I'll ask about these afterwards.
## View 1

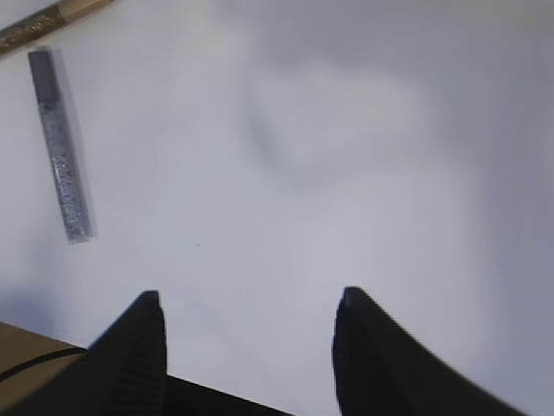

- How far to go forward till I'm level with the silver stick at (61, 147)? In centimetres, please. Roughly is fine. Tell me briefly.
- Still 22 cm.
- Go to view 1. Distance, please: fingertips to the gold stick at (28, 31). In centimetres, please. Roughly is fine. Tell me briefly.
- Estimated at 28 cm.
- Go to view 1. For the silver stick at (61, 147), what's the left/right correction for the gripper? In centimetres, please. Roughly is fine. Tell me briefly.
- Around 12 cm to the left.
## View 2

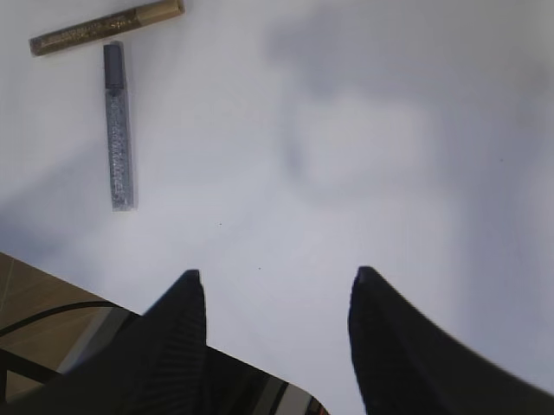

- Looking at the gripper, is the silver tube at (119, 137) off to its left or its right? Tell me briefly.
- Left.
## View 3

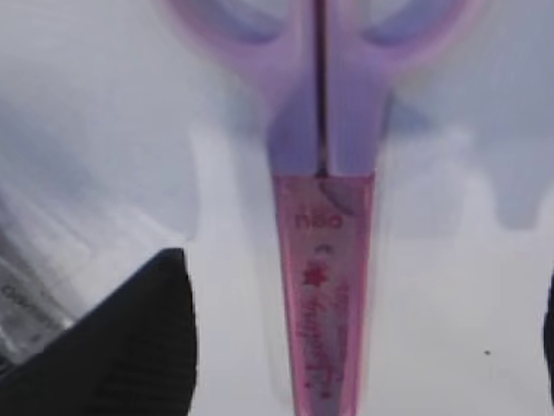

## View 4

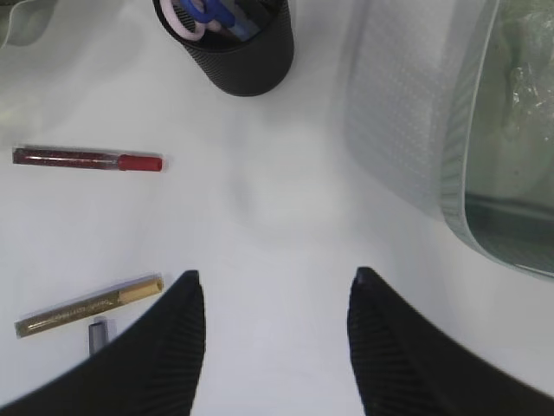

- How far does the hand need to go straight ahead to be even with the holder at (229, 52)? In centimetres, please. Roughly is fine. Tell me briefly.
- About 17 cm, forward only.
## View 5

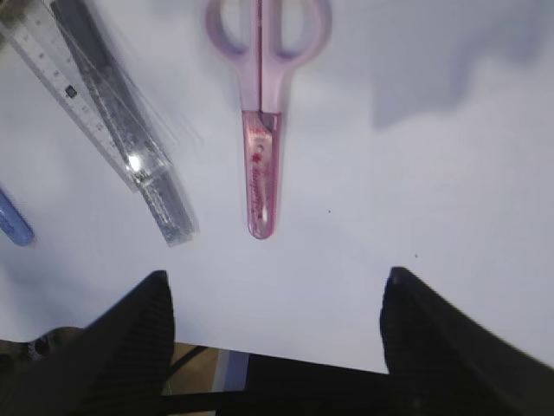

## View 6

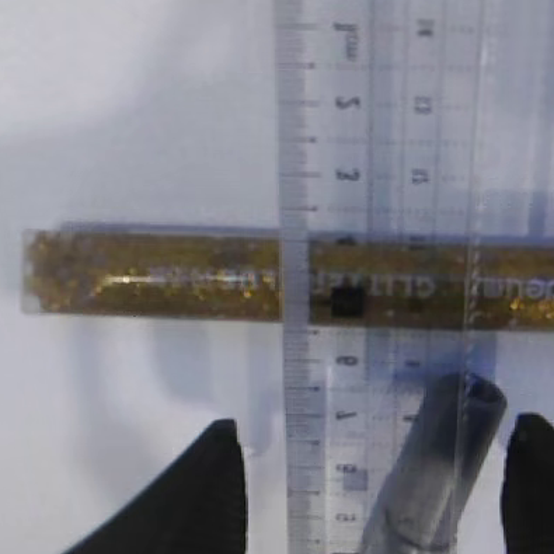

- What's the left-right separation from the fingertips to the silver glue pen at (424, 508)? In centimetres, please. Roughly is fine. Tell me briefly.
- 1 cm to the right, more or less.
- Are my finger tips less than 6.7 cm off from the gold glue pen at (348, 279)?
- Yes
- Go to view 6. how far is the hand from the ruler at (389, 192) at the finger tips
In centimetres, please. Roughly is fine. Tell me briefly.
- 4 cm away.
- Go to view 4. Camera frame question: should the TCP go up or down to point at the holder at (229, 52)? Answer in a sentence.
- Shift up, then it points at the holder at (229, 52).
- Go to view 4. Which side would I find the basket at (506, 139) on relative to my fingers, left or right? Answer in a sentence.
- Pretty sure it's right.
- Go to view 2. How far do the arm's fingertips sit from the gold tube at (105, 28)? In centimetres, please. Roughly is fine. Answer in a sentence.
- It measures 29 cm.
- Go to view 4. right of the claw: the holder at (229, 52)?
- No
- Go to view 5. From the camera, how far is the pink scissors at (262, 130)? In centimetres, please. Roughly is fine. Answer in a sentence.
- That's 20 cm.
